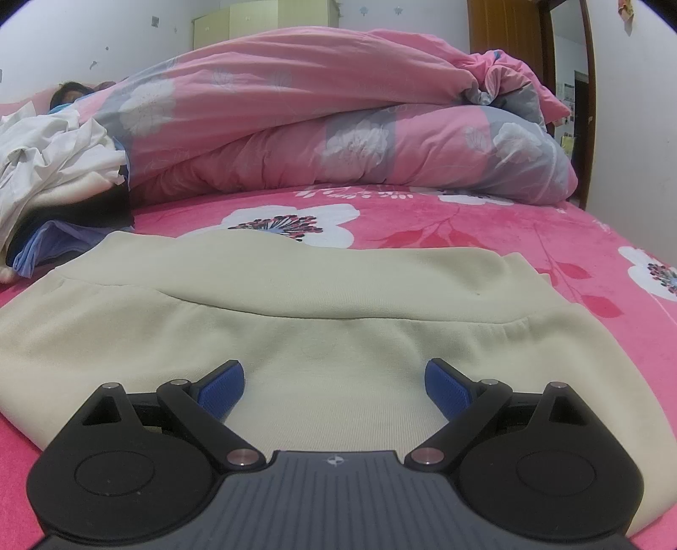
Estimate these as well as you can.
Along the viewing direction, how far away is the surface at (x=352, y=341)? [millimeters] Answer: 156 millimeters
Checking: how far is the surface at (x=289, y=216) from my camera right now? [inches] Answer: 17.1 inches
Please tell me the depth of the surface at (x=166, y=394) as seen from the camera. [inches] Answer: 3.1 inches
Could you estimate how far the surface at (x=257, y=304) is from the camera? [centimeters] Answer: 17.0 centimeters
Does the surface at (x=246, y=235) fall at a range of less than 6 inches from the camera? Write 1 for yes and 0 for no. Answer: 0
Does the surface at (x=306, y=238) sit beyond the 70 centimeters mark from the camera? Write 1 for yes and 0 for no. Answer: 0
